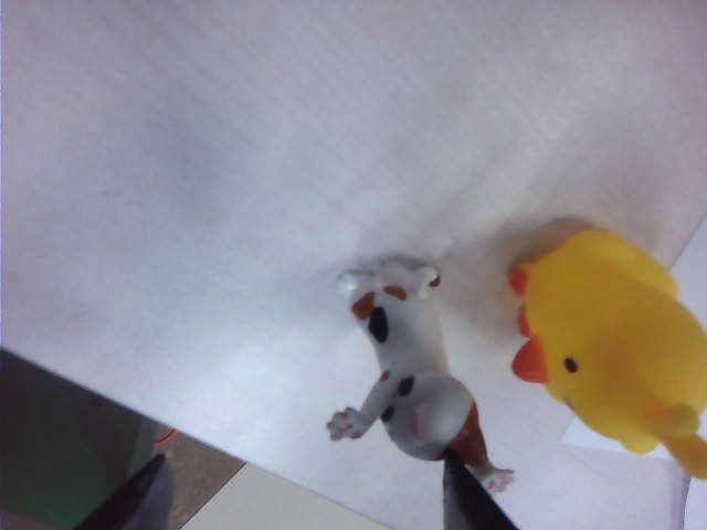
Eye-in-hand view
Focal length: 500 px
required TCP move to reach the duck at (618,342): right 2.5 in, up 0.4 in and forward 0.9 in
side shift to align with the cat at (410,375): right 0.8 in
lens-to-cat at (410,375) distance: 4.2 in
